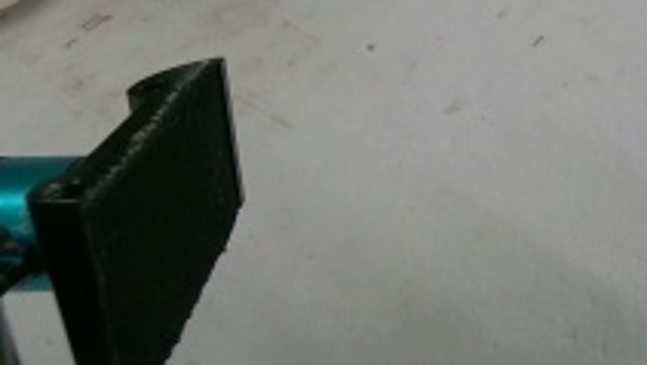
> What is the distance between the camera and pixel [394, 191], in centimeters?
about 14.6 cm
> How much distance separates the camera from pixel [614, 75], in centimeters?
about 15.5 cm
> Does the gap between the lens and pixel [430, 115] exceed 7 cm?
yes
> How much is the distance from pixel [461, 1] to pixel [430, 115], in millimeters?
about 45 mm
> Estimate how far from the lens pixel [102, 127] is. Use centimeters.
about 17.5 cm
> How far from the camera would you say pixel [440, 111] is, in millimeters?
about 158 mm
